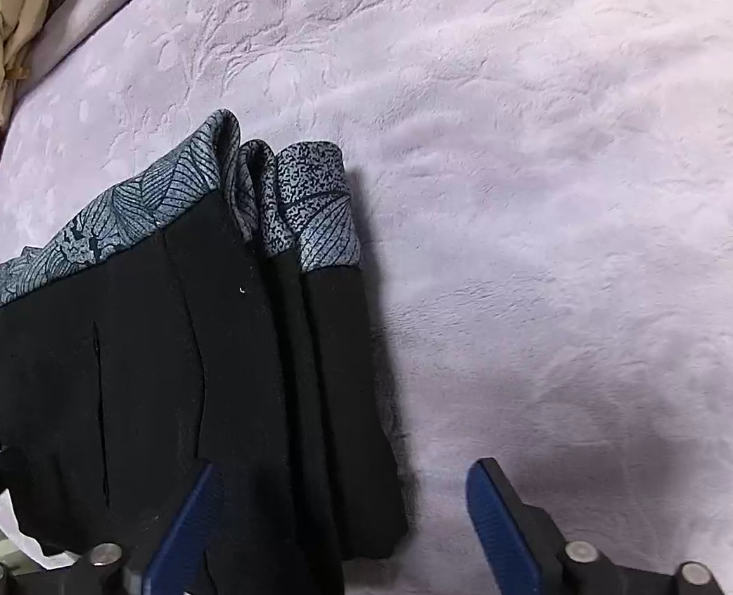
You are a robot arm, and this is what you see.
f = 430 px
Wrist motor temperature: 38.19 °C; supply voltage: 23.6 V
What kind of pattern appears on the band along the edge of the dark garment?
Dark, leaf-like line patterns and speckles.
Estimate the distance from the camera to point (243, 582).
About 13.4cm
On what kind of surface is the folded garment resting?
A soft, pale pinkish-lilac fabric.
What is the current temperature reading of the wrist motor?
38.19 °C
I need to know: is the blanket located at (634, 228) nearer the camera than the pants located at (128, 368) is?
Yes
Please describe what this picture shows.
A folded black garment with a patterned grey-blue band lies on a pale pinkish-lilac fabric surface, with two blue-padded gripper fingers visible at the bottom of the view.
